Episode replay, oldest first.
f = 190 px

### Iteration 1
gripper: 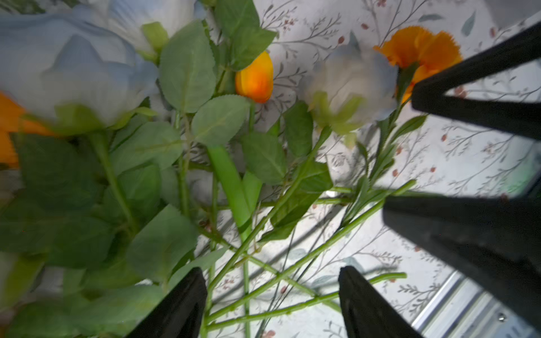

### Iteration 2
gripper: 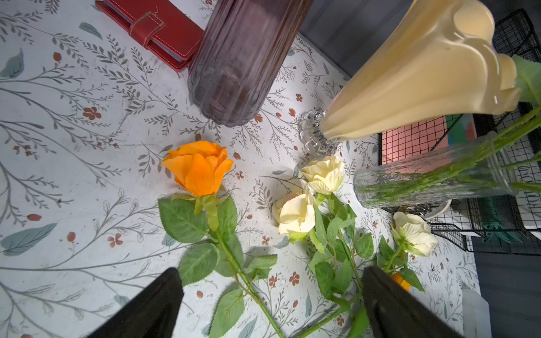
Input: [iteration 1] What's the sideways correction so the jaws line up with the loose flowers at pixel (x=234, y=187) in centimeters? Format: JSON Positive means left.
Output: {"left_cm": 2.9}
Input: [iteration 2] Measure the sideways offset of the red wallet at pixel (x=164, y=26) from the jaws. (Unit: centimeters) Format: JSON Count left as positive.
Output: {"left_cm": 13.3}
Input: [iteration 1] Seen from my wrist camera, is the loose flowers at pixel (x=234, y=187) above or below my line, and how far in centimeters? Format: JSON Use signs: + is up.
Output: {"up_cm": 0.5}
